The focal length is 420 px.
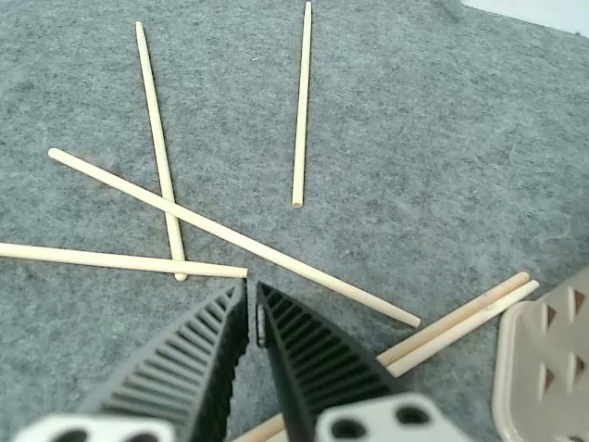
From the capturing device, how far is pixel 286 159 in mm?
234

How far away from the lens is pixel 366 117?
0.859 ft

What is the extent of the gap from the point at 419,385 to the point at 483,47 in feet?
0.858

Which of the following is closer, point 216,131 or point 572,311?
point 572,311

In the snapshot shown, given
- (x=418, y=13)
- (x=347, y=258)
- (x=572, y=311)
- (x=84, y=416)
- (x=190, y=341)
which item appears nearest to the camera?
(x=84, y=416)

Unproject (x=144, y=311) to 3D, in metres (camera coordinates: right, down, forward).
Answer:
(-0.064, 0.039, 0.178)

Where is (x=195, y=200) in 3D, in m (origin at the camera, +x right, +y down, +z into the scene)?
(-0.050, -0.010, 0.212)

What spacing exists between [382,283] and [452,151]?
10.5 cm

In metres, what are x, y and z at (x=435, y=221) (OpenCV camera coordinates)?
(0.076, 0.001, 0.225)

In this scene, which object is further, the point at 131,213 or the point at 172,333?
the point at 131,213

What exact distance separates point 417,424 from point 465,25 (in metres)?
0.340

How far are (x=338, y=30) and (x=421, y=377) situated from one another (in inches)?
9.58

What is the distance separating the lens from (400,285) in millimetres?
202

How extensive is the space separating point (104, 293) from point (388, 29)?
0.269 meters

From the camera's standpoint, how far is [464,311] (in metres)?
0.198

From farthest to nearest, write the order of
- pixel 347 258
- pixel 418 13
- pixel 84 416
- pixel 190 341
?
pixel 418 13 → pixel 347 258 → pixel 190 341 → pixel 84 416

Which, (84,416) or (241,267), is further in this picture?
(241,267)

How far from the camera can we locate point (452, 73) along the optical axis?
29.7 centimetres

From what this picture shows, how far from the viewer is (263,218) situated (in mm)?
212

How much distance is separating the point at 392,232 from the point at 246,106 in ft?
0.376

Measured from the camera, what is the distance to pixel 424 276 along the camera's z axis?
0.206 metres

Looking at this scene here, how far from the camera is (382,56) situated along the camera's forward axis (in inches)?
11.70

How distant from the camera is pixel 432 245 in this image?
217mm
